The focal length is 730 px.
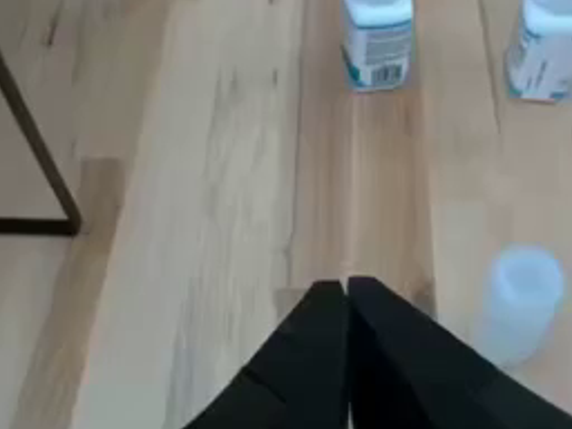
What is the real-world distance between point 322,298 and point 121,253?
0.311 m

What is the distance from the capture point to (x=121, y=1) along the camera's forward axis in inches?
20.30

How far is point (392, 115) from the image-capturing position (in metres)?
0.444

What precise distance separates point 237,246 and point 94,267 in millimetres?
78

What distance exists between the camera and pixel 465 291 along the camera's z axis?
1.229 ft

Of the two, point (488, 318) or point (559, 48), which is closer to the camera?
point (488, 318)

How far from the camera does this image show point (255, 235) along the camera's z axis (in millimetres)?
399

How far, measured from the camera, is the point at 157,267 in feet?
1.279

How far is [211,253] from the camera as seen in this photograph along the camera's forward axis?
15.48 inches

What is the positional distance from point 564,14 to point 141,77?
0.852 ft

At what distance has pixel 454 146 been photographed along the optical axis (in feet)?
1.406

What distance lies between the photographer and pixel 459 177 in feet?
1.364

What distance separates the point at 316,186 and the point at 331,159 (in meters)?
0.022

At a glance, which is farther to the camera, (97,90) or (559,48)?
(97,90)

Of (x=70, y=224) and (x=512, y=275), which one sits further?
(x=70, y=224)

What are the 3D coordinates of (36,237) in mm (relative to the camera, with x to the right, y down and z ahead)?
(-139, 13, 403)

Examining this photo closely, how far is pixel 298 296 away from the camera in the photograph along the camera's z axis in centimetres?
37.6

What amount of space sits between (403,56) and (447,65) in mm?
46

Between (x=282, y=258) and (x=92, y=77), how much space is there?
0.621 ft

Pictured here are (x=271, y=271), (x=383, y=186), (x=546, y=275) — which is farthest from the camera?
(x=383, y=186)

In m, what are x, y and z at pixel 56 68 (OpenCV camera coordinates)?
(-0.154, -0.098, 0.478)

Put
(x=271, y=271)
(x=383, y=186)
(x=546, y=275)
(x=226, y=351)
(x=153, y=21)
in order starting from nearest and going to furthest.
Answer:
(x=546, y=275) < (x=226, y=351) < (x=271, y=271) < (x=383, y=186) < (x=153, y=21)

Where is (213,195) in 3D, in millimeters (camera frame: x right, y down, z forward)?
(-42, -11, 415)
